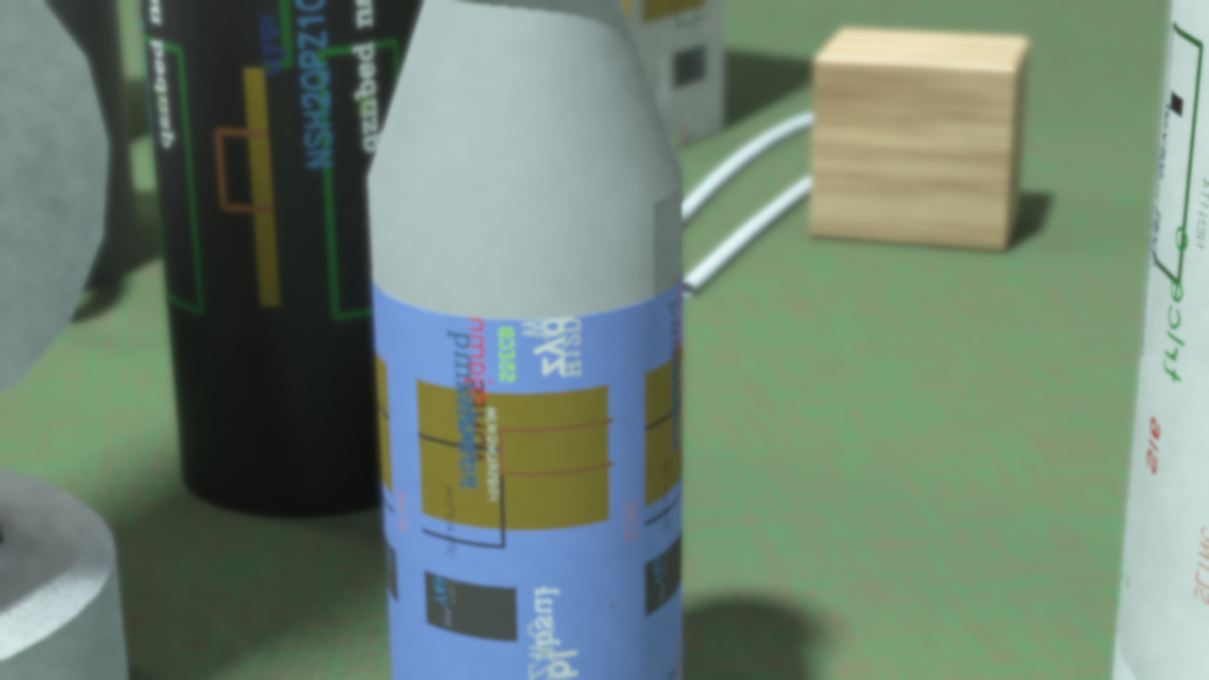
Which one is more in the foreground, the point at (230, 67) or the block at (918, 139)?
The point at (230, 67) sits closer.
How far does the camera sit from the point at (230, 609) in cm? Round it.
That's 39 centimeters.
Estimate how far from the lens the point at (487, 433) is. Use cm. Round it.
Around 29 centimeters.
